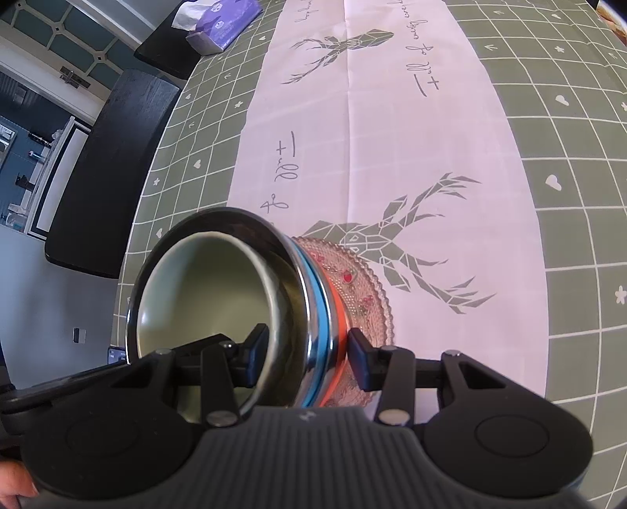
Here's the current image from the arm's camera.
Input: Is the spot at pixel x=233, y=296 farther from the camera than the spot at pixel x=321, y=152?
a) No
b) Yes
Output: a
Input: If you measured straight from the spot at pixel x=321, y=152 to the spot at pixel x=298, y=65 with a ruler, what would you get?
a) 7 inches
b) 4 inches
Output: a
Input: Please tell me whether the spot at pixel x=524, y=331 or the spot at pixel x=382, y=72 is farther from the camera.
a) the spot at pixel x=382, y=72
b) the spot at pixel x=524, y=331
Output: a
Input: Which is closer: the spot at pixel x=304, y=174, the spot at pixel x=298, y=65?
a) the spot at pixel x=304, y=174
b) the spot at pixel x=298, y=65
Output: a
Input: How far back from the lens is the spot at pixel x=365, y=226?
a) 9 inches
b) 16 inches
Output: a
Input: Let me check the distance from the spot at pixel x=304, y=174 to the spot at pixel x=382, y=72.
a) 6 inches
b) 4 inches
c) 15 inches
d) 10 inches
Output: a
